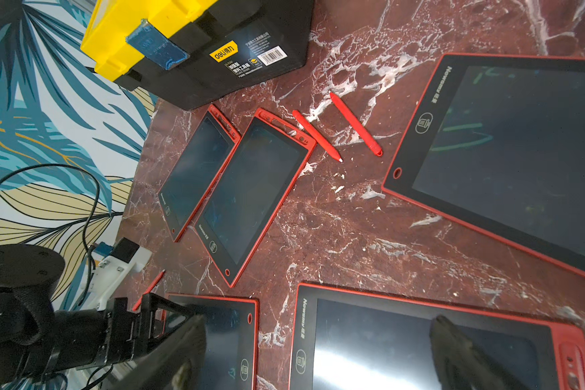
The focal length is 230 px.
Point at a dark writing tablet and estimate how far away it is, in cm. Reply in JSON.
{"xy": [204, 158], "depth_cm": 42.4}
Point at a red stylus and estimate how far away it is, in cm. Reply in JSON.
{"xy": [345, 111], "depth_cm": 27.8}
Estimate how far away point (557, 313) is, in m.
0.153
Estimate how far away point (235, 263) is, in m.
0.320
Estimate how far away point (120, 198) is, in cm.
61.7
